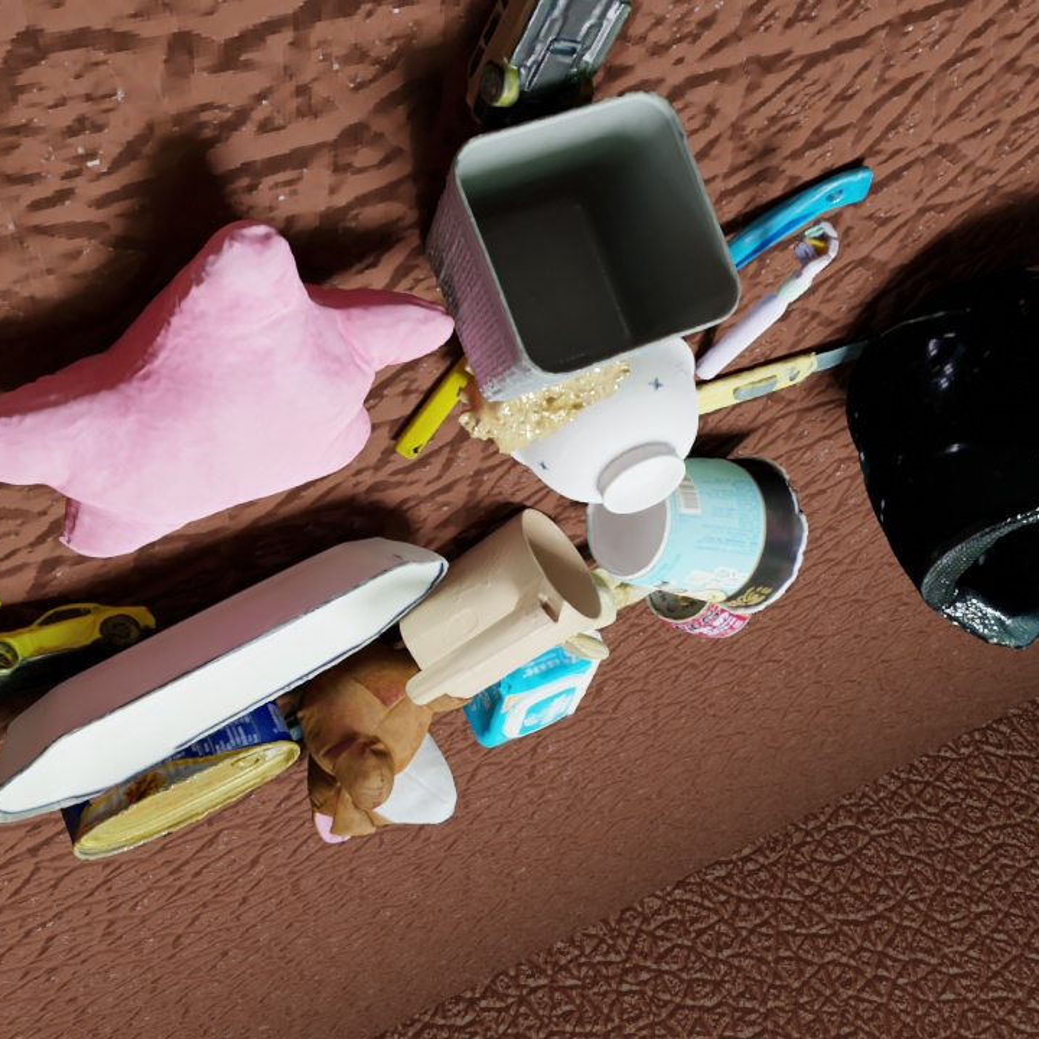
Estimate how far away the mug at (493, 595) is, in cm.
82.7
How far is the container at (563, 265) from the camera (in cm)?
52.9
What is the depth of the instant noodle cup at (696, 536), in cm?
87.9
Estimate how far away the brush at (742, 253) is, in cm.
66.2
